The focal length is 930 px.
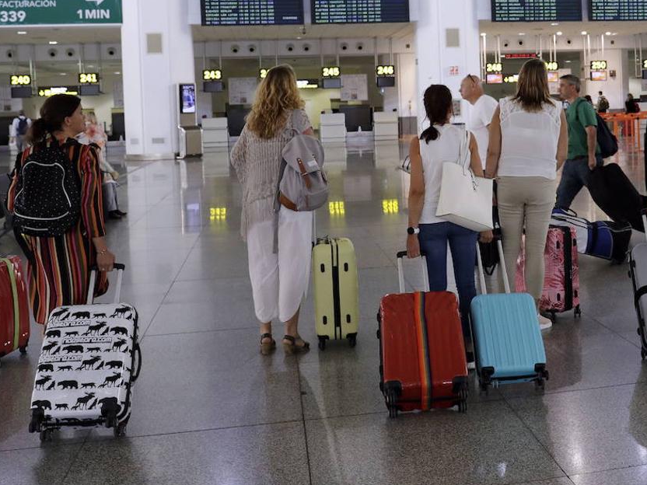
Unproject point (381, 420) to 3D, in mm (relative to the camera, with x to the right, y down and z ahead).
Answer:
(250, 766, 3992)

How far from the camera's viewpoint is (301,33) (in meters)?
30.9

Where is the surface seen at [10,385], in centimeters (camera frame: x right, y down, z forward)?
(-161, 73, 481)

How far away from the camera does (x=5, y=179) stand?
10700 millimetres

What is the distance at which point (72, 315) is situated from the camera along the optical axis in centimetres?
417

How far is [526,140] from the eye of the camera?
16.5ft

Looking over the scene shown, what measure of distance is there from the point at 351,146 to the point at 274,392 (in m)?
27.7

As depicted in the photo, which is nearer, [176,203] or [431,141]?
[431,141]

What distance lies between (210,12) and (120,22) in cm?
268

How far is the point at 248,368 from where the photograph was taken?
494 centimetres

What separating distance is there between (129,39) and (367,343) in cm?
2145

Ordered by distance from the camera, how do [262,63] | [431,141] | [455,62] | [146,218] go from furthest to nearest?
[262,63]
[455,62]
[146,218]
[431,141]

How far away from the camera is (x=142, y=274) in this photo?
315 inches

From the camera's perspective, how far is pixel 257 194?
198 inches

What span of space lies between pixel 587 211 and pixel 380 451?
27.4 ft

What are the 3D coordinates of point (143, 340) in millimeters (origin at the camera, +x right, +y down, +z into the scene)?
(-1089, 595, 5634)

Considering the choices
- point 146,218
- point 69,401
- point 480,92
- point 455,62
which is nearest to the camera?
point 69,401

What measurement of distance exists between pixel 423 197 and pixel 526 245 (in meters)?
0.93

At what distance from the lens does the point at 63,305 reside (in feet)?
14.9

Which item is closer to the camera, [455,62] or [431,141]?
[431,141]

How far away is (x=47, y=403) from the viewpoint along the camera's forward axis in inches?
151

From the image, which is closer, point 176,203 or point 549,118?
point 549,118

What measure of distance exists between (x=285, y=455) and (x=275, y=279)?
66.1 inches
